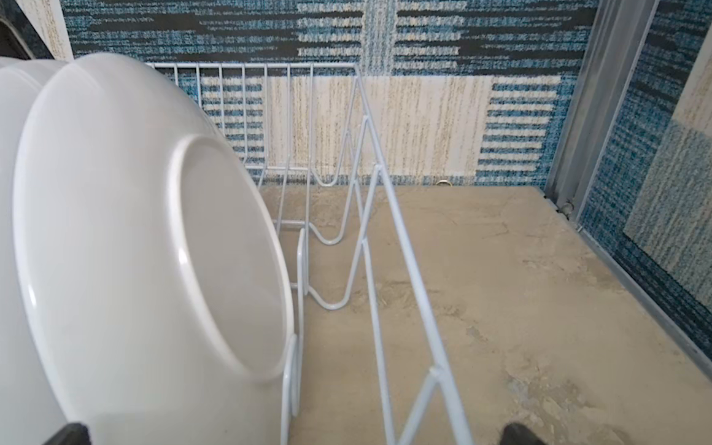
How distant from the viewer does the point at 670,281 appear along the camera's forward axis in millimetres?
412

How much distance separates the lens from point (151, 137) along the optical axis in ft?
0.492

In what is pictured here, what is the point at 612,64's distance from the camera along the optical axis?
0.463m

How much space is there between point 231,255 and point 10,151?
3.47 inches

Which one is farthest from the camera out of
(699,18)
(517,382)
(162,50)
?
(162,50)

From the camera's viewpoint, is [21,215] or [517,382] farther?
[517,382]

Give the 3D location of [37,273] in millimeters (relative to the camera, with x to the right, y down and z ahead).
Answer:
(-86, 13, 100)

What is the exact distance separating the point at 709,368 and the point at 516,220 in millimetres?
175

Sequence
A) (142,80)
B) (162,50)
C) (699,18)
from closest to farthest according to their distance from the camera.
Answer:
(142,80) < (699,18) < (162,50)

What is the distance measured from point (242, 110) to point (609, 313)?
1.291 ft

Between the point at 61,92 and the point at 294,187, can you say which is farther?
the point at 294,187

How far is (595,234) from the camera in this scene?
1.675 ft

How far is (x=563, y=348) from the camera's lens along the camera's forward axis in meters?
0.311

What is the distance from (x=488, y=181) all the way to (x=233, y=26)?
1.141ft

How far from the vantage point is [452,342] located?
30.5 centimetres

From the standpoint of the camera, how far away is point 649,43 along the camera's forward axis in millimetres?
434

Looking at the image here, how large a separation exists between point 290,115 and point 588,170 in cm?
34.5

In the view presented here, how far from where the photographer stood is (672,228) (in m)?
0.410

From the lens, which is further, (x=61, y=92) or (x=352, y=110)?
(x=352, y=110)

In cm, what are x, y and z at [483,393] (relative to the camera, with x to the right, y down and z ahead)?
(7.7, 9.9, 27.4)

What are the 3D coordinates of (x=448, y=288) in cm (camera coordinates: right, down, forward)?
(7.2, 4.9, 35.1)

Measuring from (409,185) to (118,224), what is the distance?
17.35 inches

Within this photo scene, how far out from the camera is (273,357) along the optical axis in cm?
18.5
